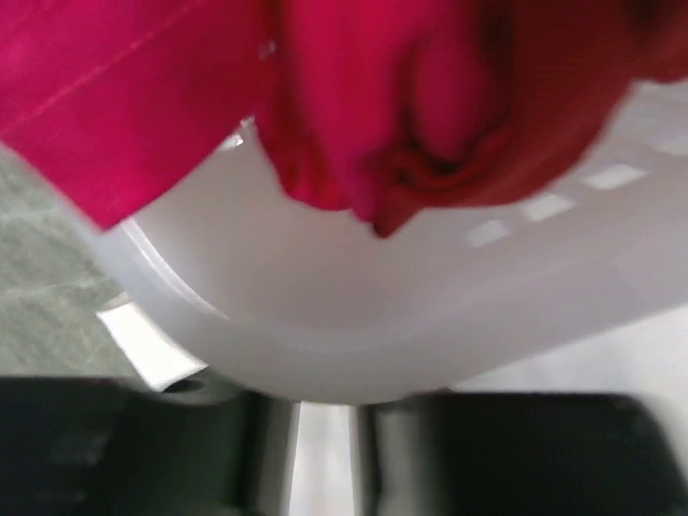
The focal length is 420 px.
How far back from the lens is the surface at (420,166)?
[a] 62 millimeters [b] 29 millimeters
a
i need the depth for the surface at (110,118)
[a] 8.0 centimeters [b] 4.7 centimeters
b
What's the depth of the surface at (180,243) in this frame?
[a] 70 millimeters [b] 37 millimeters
a
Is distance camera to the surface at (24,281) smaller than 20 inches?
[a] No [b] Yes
b
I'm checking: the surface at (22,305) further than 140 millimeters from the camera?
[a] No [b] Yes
b
